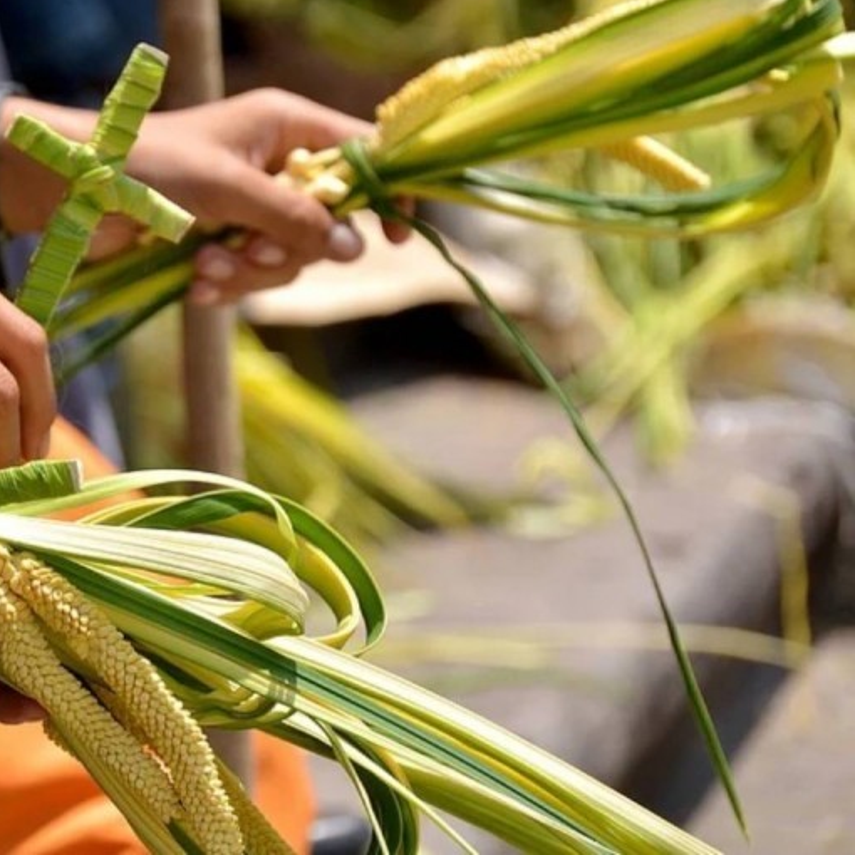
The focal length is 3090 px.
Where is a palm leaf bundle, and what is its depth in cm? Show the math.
Position in the image: (572, 108)
Endpoints: (56, 309), (847, 41)
Size in the image = sqrt((847 - 56)**2 + (309 - 41)**2) = 835 px
Actual size ~ 33.0 cm
Distance from the camera = focal length * actual size / size in the image = 3090 * 33.0 / 835 = 122.1 cm
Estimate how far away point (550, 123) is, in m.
1.22
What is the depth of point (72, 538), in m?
1.06
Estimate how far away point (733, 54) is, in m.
1.17
